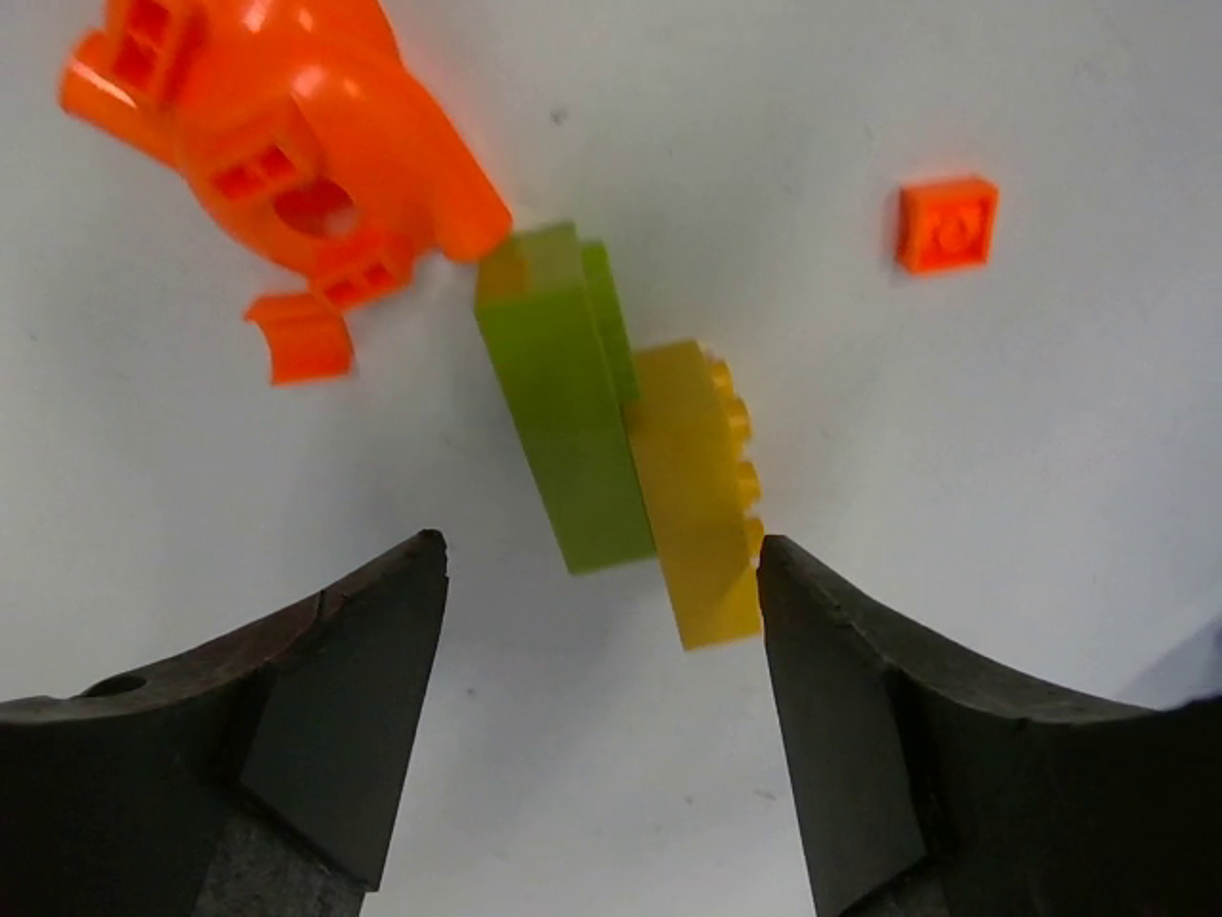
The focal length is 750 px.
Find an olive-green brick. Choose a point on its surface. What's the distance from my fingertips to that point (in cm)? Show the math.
Where the fingertips would meet: at (599, 547), depth ≈ 14.9 cm
Olive-green brick: at (568, 411), depth ≈ 13.4 cm
Forward = object depth - fingertip depth = 13.4 - 14.9 = -1.5 cm
Right of the fingertips ≈ -0.5 cm
Down from the fingertips ≈ -2.6 cm
Total distance = √(forward² + right² + down²) = √((-1.5)² + (-0.5)² + (-2.6)²) = 3.0 cm
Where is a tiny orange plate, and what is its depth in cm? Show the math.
Position in the image: (948, 224)
Edges: (892, 226), (993, 226)
Size in pixels = 993 - 892 = 101 px
Physical size ≈ 1.9 cm
Distance = focal length × physical size / size in pixels = 750 × 1.9 / 101 = 14.1 cm
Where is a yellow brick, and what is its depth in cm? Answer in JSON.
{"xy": [697, 497], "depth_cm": 14.8}
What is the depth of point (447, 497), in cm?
18.2
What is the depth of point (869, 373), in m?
0.17
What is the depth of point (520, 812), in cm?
26.7
